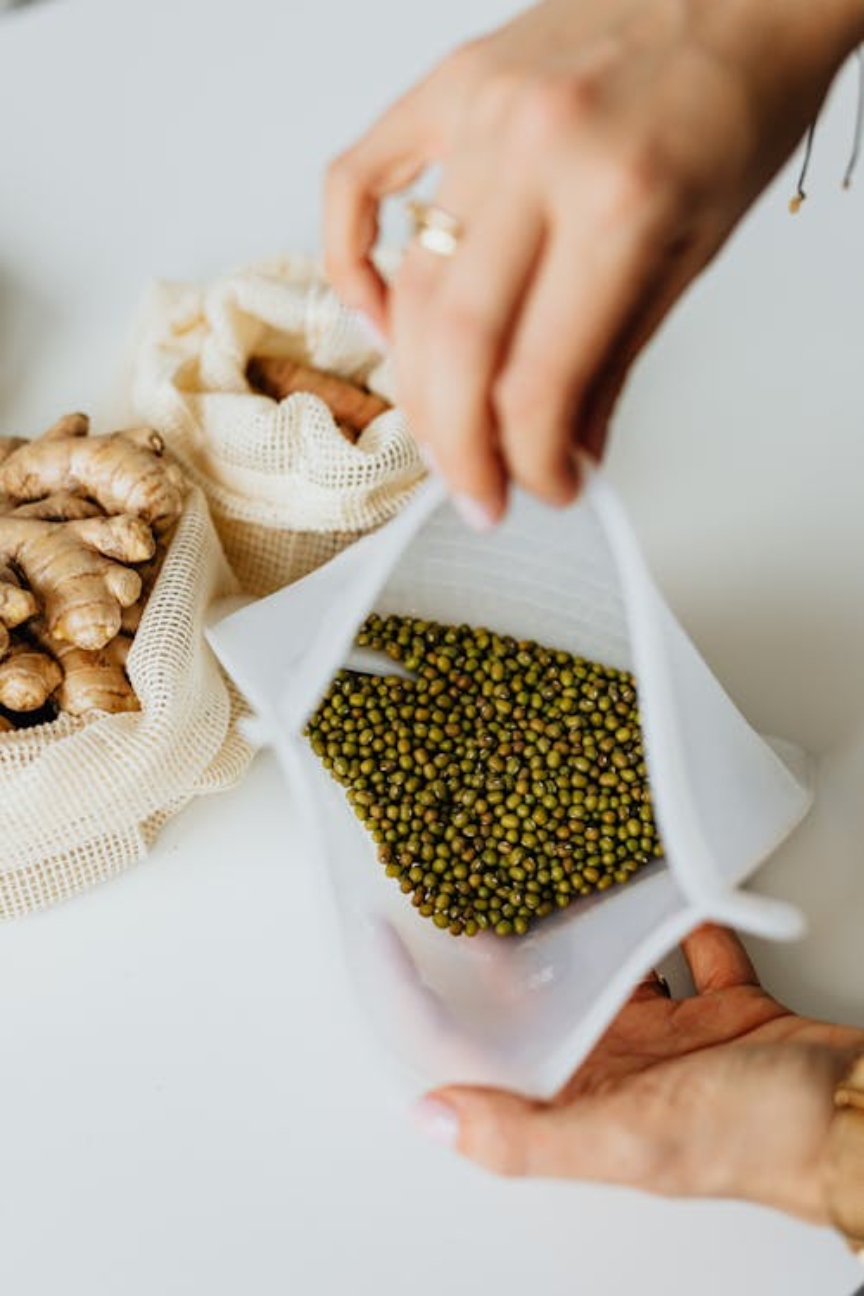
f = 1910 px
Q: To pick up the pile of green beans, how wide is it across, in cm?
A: 10.5 centimeters.
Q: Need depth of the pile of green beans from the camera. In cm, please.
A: 57.2 centimeters.
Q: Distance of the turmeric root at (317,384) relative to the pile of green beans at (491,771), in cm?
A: 15.3 centimeters.
